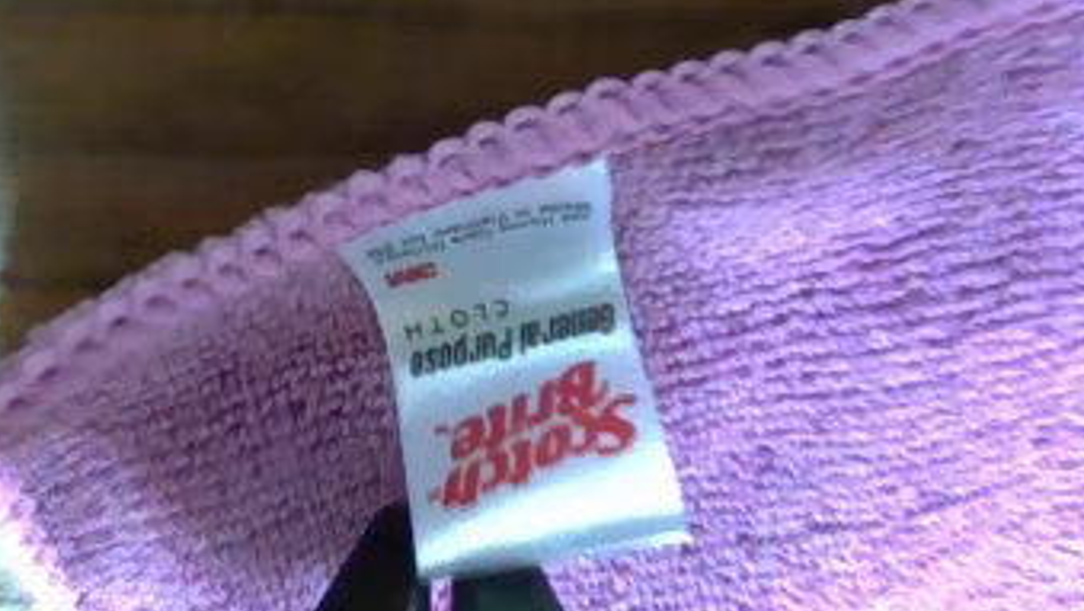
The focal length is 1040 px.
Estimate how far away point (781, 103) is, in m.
0.080
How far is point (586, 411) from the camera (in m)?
0.079
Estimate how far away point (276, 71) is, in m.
0.084
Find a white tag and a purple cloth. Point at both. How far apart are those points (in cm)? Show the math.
White tag: at (532, 430), depth ≈ 7.9 cm
Purple cloth: at (1037, 219), depth ≈ 8.5 cm
Gap in the image plane ≈ 4.5 cm
Depth gap = 8.5 - 7.9 = 0.6 cm
Total distance = sqrt(gap in the image plane^2 + depth gap^2) = sqrt(4.5^2 + 0.6^2) = 4.5 cm
